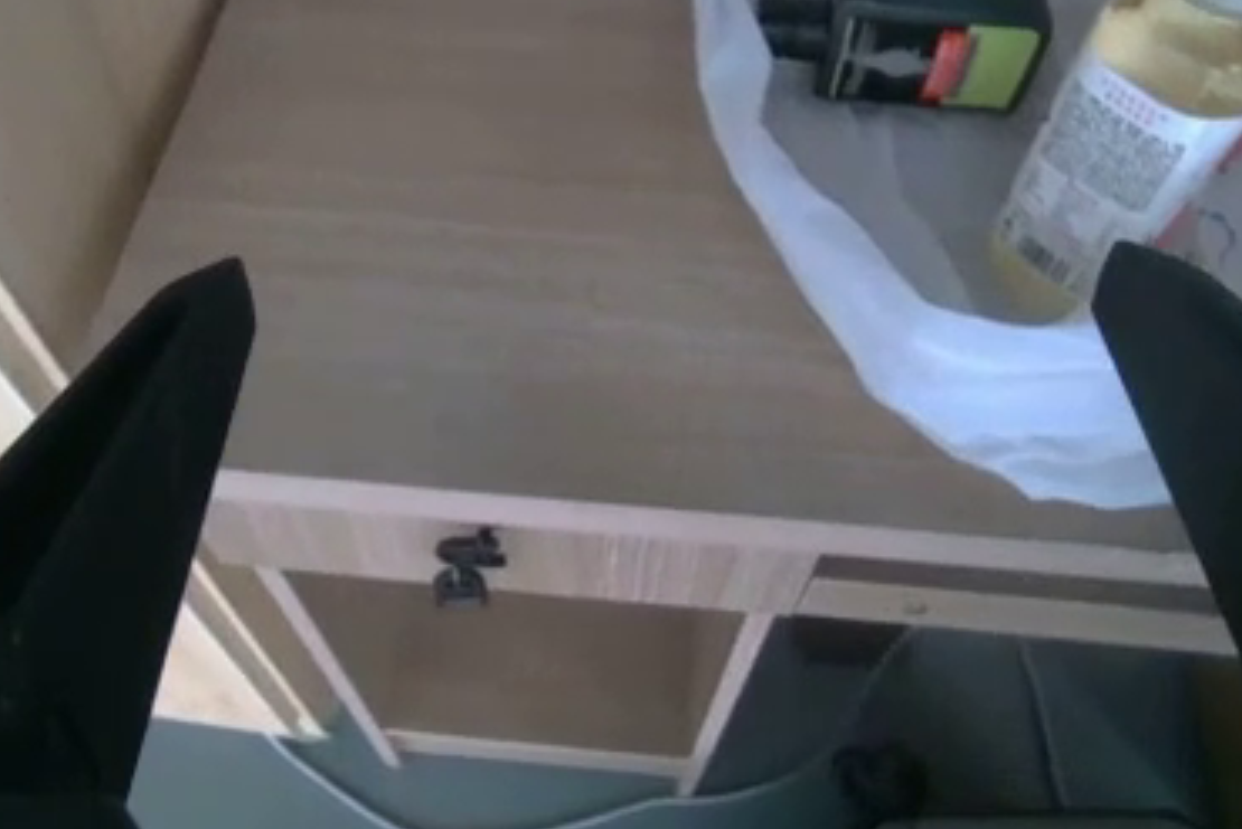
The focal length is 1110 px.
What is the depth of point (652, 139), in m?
0.51
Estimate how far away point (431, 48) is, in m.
0.54
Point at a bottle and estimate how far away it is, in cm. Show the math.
Location: (1189, 48)
Opposite edges: (1086, 47), (1223, 156)
Apparent size = sqrt((1223 - 1086)^2 + (156 - 47)^2) = 175 px
True size: about 5.9 cm
Distance = focal length * true size / apparent size = 1110 * 5.9 / 175 = 37.4 cm
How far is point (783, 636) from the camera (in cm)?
107.7
